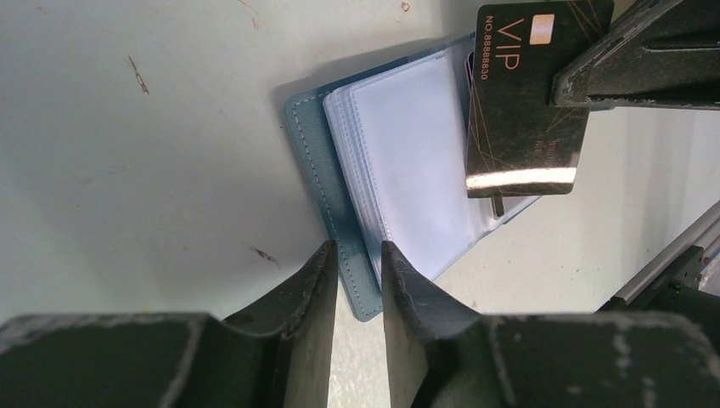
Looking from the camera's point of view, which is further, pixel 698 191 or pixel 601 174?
pixel 698 191

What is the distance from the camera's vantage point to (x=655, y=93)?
14.9 cm

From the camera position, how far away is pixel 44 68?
0.311 ft

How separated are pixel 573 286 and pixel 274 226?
247 mm

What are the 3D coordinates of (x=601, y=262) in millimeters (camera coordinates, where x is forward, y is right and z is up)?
(299, 198, -47)

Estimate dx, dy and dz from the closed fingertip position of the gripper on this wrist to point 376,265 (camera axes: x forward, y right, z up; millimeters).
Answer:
(10, 8, -9)

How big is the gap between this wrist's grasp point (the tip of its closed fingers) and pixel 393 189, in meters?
0.03

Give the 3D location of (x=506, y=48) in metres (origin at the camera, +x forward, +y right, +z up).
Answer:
(0.153, 0.061, 0.066)

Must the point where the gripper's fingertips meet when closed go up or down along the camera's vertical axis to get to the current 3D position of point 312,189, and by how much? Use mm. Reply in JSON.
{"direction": "up", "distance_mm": 24}

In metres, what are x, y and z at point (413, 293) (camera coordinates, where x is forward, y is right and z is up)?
(0.090, 0.013, -0.022)

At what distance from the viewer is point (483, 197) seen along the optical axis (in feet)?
0.61

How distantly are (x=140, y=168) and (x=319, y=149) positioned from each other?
59mm

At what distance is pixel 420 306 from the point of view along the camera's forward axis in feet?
0.27

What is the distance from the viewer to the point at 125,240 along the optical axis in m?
0.11

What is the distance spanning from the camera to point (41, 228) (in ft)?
0.33

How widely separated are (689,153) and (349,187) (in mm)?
398

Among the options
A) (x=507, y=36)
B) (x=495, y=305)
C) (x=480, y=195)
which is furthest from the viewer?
(x=495, y=305)

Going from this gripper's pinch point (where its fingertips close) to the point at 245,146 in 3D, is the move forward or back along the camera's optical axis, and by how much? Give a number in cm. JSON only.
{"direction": "back", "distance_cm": 2.3}

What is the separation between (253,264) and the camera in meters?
0.14

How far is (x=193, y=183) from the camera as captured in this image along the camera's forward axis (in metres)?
0.12

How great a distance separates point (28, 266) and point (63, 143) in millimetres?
36

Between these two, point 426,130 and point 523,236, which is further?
point 523,236

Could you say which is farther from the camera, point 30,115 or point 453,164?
point 453,164

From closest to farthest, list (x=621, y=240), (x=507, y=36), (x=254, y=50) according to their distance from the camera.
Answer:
(x=254, y=50)
(x=507, y=36)
(x=621, y=240)

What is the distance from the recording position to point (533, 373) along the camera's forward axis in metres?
0.03

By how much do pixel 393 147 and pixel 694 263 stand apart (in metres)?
0.45

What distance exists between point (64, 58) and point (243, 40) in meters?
0.05
